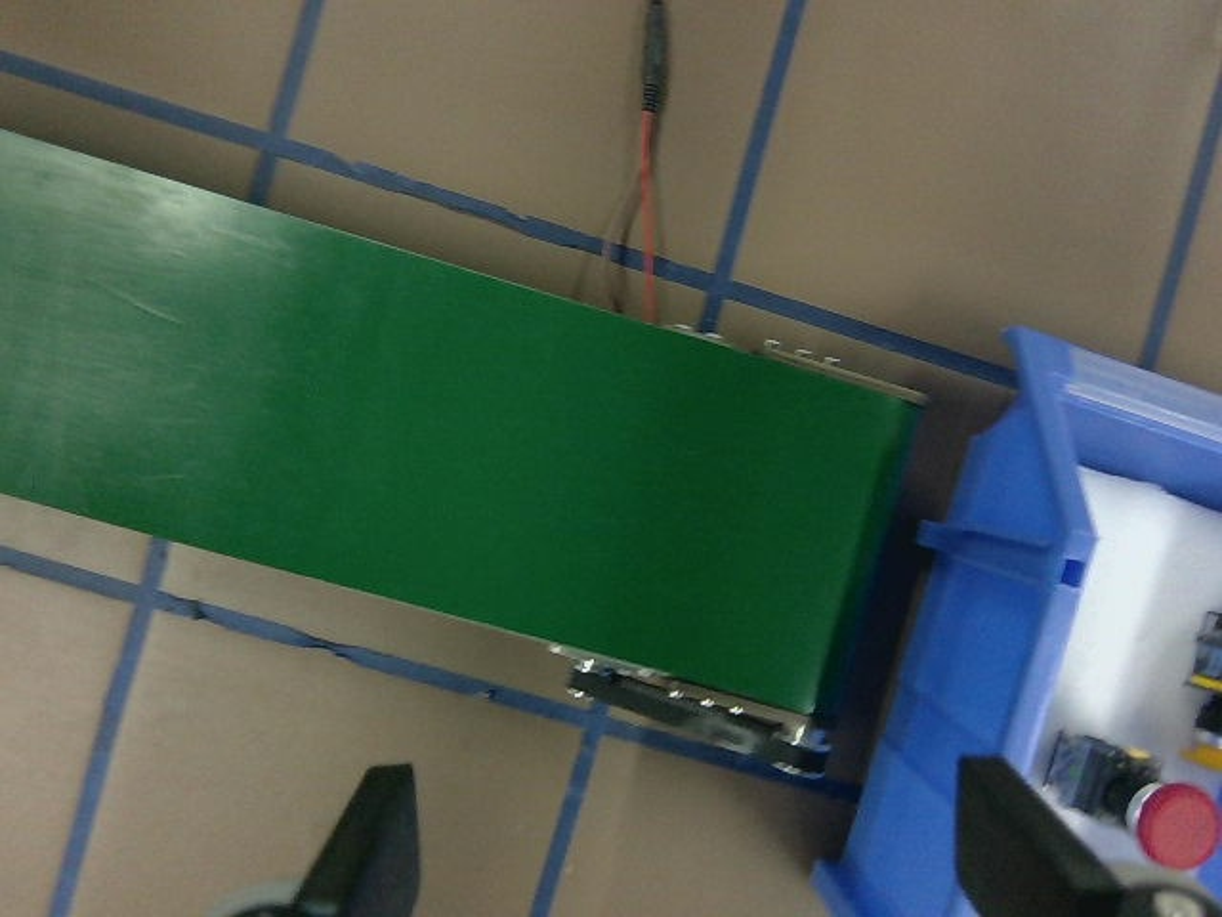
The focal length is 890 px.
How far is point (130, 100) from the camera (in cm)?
44.4
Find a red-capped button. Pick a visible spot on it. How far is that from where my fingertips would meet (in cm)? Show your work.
Where the fingertips would meet: at (680, 778), depth ~ 16.0 cm
Red-capped button: at (1177, 822), depth ~ 38.2 cm
Forward = object depth - fingertip depth = 38.2 - 16.0 = 22.2 cm
Right of the fingertips ~ 23.2 cm
Down from the fingertips ~ 10.0 cm
Distance = sqrt(forward**2 + right**2 + down**2) = sqrt(22.2**2 + 23.2**2 + 10.0**2) = 33.6 cm
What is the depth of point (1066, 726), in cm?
45.3
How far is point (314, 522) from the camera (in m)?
0.39
